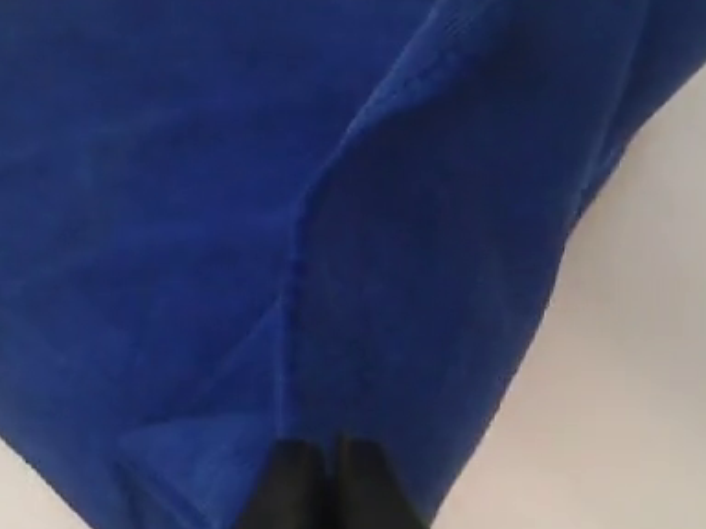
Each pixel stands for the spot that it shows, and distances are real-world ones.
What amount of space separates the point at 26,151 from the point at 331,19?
14.5 centimetres

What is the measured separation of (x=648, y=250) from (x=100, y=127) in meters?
0.236

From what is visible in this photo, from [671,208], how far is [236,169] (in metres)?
0.179

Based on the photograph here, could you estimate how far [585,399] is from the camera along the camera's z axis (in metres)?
0.355

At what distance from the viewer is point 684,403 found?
13.86 inches

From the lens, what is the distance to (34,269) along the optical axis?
37.3 cm

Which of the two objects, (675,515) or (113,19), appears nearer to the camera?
(675,515)

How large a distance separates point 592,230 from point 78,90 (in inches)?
9.02

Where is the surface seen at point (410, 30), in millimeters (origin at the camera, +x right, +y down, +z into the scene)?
(25, -101, 393)

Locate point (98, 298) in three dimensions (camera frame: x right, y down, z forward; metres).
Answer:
(-0.104, 0.014, 0.366)

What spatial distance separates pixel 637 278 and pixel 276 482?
29.4 centimetres

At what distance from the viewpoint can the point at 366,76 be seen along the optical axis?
38.8cm

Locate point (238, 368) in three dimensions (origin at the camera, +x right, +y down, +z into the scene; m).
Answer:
(-0.046, 0.042, 0.363)

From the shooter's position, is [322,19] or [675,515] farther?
[322,19]

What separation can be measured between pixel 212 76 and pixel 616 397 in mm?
214

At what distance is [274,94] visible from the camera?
15.31 inches

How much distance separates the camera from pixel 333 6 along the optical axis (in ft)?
1.312

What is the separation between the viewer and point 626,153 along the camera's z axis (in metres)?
0.385

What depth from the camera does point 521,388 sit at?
359 mm

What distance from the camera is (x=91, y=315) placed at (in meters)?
0.364
